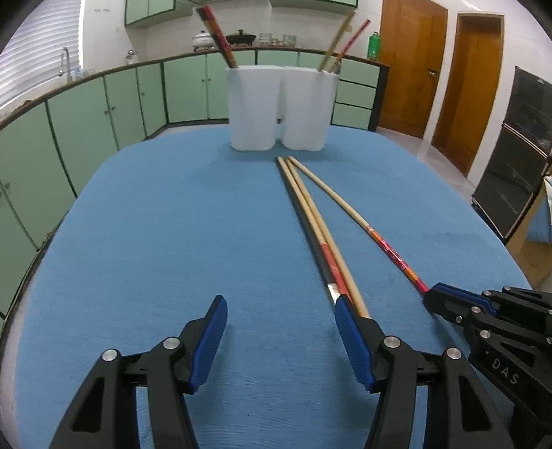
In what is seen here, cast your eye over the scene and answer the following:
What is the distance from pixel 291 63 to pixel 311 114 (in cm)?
180.5

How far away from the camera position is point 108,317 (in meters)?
0.118

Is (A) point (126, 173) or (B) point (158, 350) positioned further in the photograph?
(A) point (126, 173)

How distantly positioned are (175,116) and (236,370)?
241.7cm

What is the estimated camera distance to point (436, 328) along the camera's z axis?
0.123 m

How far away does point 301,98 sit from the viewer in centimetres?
26.1

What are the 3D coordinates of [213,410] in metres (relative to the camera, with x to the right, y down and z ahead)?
(-0.035, 0.099, 0.086)

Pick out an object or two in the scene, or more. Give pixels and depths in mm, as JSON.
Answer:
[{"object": "white two-cup holder", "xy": [281, 109], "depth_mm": 277}, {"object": "blue tablecloth", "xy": [171, 229], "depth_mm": 187}]

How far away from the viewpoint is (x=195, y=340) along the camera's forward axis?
0.076 meters

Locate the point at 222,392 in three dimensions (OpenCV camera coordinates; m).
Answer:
(-0.030, 0.091, 0.095)

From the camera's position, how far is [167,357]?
6.2 cm

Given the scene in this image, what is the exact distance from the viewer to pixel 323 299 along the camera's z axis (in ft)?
0.472

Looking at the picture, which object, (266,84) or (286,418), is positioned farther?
(266,84)

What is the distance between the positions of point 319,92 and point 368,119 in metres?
1.982

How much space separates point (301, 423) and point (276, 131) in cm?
34.4

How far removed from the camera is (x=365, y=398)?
0.302 feet

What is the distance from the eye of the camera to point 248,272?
15.8 centimetres

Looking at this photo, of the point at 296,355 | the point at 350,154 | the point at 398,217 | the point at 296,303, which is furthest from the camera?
the point at 350,154
